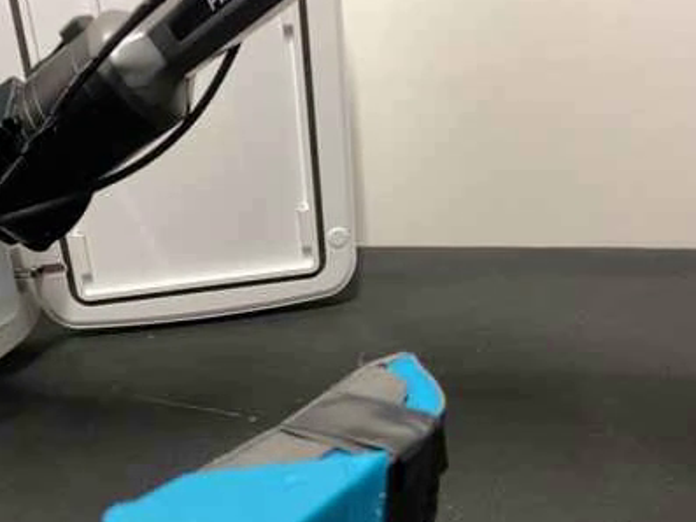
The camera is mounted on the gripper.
point column 553, row 426 camera distance = 18 in
point column 635, row 183 range from camera = 29 in
farther object (point column 484, row 512 | point column 507, row 4) = point column 507, row 4
camera range to point column 437, row 35 = 29 in
farther of point column 402, row 69 and point column 269, row 114 = point column 402, row 69
